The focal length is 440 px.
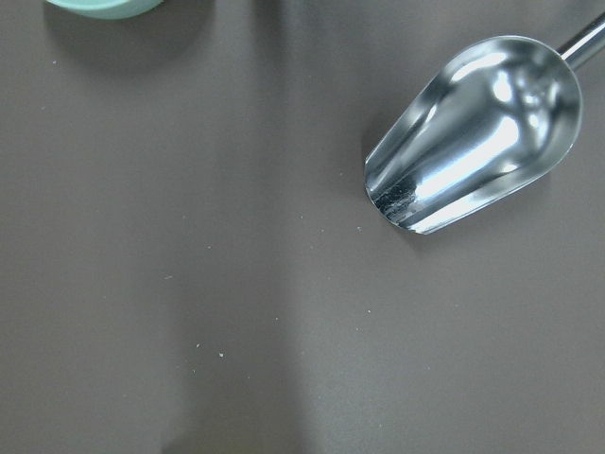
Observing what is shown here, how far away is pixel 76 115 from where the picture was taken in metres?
0.339

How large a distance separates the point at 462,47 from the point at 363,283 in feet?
0.626

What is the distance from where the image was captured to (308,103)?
331 mm

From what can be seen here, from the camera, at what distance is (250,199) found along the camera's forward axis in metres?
0.334

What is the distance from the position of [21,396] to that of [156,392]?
0.109m

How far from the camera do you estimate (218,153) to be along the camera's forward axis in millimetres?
334

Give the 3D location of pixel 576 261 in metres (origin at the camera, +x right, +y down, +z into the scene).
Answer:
(0.201, 0.027, 0.322)

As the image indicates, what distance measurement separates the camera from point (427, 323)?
0.328 meters

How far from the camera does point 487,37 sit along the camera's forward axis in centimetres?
32.5

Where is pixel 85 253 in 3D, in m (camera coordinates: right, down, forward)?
(-0.169, 0.022, 0.339)

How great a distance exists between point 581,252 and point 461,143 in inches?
4.90

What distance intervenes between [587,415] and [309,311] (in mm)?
220

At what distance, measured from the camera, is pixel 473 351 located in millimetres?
326

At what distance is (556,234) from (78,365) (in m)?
0.377

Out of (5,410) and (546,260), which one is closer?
(546,260)

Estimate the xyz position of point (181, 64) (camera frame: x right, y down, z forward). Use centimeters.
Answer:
(-9.3, -12.3, 33.5)

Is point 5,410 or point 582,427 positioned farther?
point 5,410

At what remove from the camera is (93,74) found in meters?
0.338

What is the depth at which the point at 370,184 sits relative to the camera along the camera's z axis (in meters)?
0.318

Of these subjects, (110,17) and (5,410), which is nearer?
(110,17)

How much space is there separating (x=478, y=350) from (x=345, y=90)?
8.62 inches
